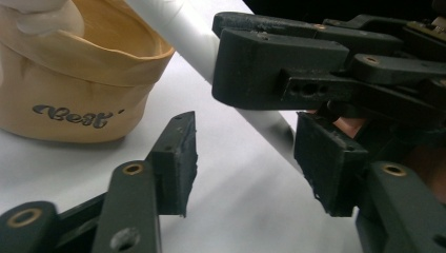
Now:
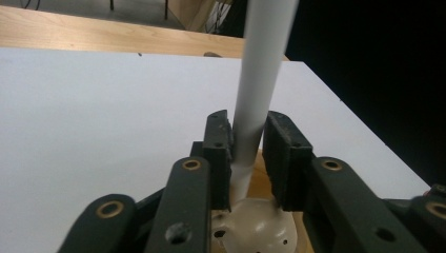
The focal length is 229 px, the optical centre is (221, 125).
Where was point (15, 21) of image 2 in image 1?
out of view
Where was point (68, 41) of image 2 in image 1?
out of view
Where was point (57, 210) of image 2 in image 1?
out of view
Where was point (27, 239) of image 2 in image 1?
out of view
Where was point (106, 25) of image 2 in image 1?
out of view
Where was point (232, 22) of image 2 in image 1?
out of view
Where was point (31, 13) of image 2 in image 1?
out of view
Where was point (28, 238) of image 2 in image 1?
out of view
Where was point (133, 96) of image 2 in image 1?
out of view
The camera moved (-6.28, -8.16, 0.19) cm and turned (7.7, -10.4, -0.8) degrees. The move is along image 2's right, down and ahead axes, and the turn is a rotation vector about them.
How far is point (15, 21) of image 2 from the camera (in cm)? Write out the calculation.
Match in image 1: out of view, so can't triangulate
Depth ≈ 24.7 cm
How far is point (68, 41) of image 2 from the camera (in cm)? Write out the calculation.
Match in image 1: out of view, so can't triangulate
Depth ≈ 26.4 cm
